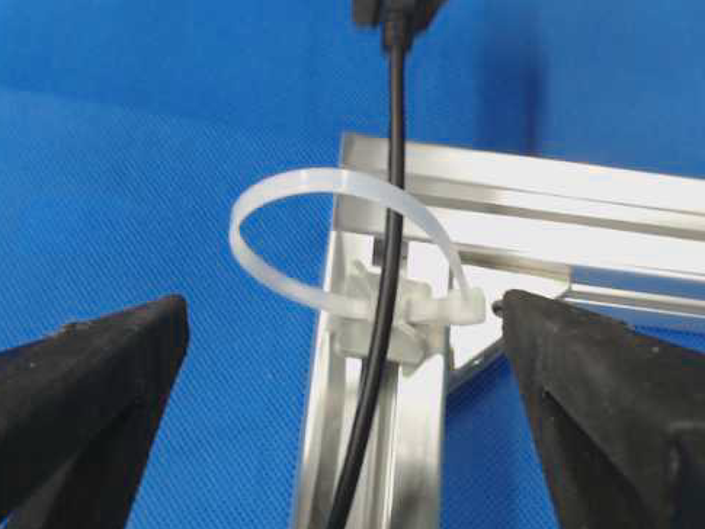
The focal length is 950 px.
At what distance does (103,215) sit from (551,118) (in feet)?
0.41

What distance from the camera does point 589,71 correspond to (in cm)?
27.2

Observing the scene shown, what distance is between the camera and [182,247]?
23.6cm

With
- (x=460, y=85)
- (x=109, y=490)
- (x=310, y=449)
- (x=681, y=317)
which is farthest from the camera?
(x=460, y=85)

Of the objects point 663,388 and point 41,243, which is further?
point 41,243

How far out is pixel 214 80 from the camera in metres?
0.26

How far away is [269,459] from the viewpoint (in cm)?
21.4

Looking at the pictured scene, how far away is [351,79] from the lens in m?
0.26

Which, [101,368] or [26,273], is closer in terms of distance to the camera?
[101,368]

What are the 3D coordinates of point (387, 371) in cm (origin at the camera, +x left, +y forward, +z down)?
(-0.7, 20.0, 2.3)

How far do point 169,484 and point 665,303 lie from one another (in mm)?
121

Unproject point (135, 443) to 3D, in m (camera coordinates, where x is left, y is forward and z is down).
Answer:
(0.030, 0.133, 0.025)

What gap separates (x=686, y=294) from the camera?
0.22 m

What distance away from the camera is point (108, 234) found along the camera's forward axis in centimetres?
23.7

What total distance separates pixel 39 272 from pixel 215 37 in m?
0.09

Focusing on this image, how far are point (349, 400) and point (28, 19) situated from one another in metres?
0.15

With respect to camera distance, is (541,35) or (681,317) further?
(541,35)

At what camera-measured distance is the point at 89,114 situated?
0.25 metres

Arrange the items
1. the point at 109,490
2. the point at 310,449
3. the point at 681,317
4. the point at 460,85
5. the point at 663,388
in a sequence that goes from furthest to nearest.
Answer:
the point at 460,85
the point at 681,317
the point at 310,449
the point at 109,490
the point at 663,388

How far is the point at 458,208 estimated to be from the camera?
0.22m

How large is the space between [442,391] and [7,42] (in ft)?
0.52

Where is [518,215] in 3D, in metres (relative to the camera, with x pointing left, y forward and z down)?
(-0.038, 0.217, -0.011)

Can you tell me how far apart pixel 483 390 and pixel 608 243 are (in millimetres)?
45
